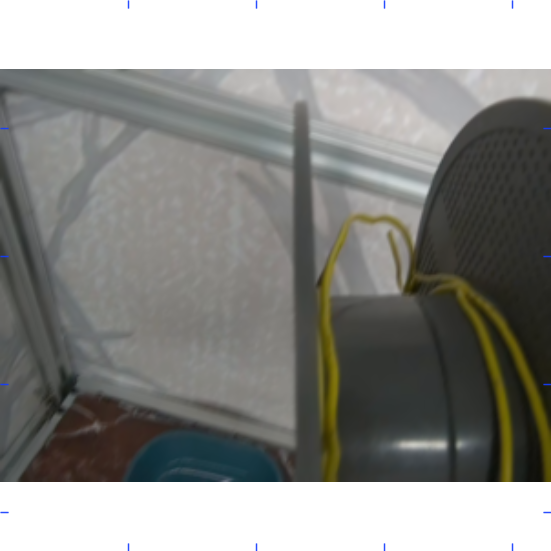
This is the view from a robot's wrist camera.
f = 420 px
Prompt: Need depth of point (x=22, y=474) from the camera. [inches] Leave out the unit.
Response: 20

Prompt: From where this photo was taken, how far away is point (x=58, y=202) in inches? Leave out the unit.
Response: 18

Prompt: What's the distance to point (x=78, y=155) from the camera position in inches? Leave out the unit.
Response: 16

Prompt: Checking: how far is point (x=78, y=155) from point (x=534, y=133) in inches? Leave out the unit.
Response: 16

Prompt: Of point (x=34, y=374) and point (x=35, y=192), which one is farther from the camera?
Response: point (x=34, y=374)

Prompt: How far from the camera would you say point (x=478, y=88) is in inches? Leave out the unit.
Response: 12

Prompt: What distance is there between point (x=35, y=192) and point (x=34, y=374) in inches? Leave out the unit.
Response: 10

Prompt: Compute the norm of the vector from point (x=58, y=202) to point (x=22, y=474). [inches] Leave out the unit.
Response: 12

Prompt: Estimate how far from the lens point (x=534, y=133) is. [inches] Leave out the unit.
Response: 4

